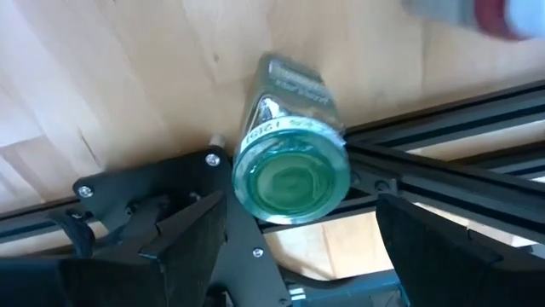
Reading the image line by line, starting at the top like a page of text, which of the white cap near (532, 26) or the green bottle near (292, 167) comes later?
A. the white cap
B. the green bottle

B.

If the gripper drifted off the white cap near (532, 26) and ended up over the green bottle near (292, 167), which way did it drift, left or right?
A. right
B. left

B.

Suppose the image is mirrored top-to-bottom; is the white cap near (532, 26) then positioned lower in it than the green bottle near (292, 167)?
A. yes
B. no

A.

Horizontally in the camera view, the space between the green bottle near (292, 167) and the white cap near (532, 26) lies on which side of the green bottle near (292, 167), left or right?
A. left
B. right

B.

